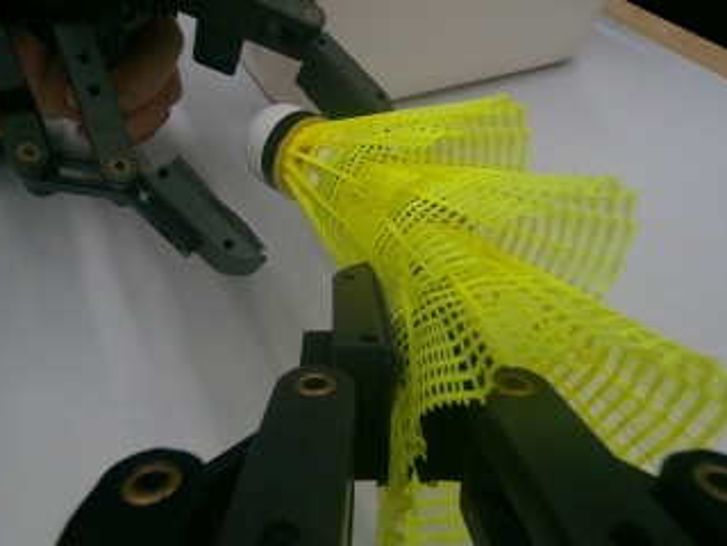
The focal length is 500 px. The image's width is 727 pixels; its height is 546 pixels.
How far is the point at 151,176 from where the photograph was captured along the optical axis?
13.8cm

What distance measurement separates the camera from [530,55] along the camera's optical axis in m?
0.331

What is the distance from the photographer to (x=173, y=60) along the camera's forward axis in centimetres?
19.0

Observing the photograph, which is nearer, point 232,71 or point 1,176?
point 232,71

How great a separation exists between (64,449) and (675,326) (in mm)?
239

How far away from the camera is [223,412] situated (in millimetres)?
171

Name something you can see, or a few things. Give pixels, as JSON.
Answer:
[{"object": "skirt", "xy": [498, 283]}]

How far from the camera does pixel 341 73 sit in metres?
0.172

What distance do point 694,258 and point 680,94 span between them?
0.166 metres

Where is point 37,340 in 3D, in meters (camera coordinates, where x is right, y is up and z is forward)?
(-0.125, -0.026, 0.183)

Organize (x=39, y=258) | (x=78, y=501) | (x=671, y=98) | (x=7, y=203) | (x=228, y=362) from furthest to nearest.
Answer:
(x=671, y=98) > (x=7, y=203) > (x=39, y=258) > (x=228, y=362) > (x=78, y=501)

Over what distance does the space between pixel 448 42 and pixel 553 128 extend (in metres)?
0.083

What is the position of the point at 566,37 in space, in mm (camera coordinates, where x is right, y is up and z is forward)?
(137, 158, 336)

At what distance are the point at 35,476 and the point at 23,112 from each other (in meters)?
0.111

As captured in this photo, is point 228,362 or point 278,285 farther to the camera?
point 278,285

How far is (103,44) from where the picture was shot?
0.512ft

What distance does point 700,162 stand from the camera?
0.963 feet

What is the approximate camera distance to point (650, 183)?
27.7 centimetres
